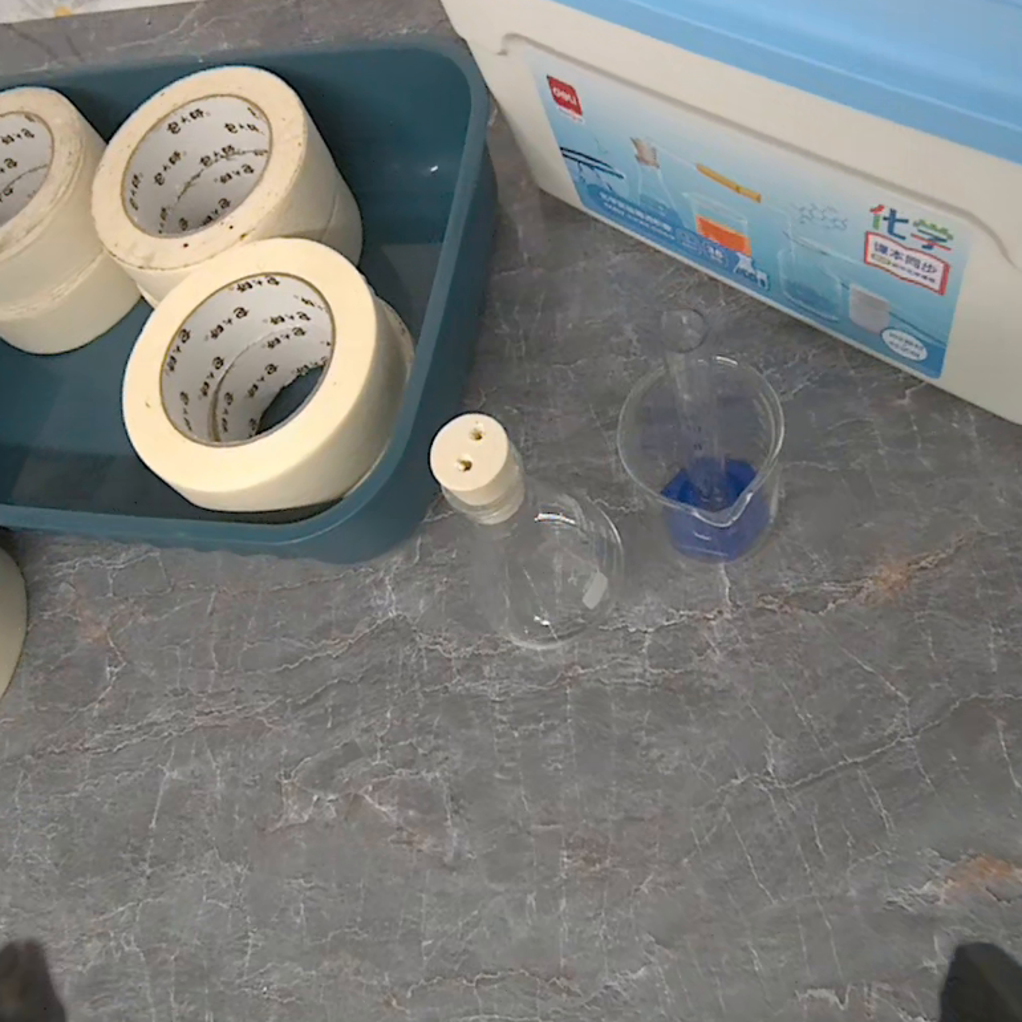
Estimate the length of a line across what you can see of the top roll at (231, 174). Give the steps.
True span: about 12.2 cm
Edges: (91, 205), (328, 154)
Span in the image = sqrt((328 - 91)^2 + (205 - 154)^2) = 242 px
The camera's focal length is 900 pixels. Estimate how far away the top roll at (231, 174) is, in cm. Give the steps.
Depth = focal length * true span / span in the image = 900 * 12.2 / 242 = 45.4 cm
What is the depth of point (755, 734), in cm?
34.1
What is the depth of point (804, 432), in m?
0.383
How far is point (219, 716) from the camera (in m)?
0.406
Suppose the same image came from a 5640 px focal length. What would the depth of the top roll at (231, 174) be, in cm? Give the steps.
Depth = focal length * true span / span in the image = 5640 * 12.2 / 242 = 284.3 cm
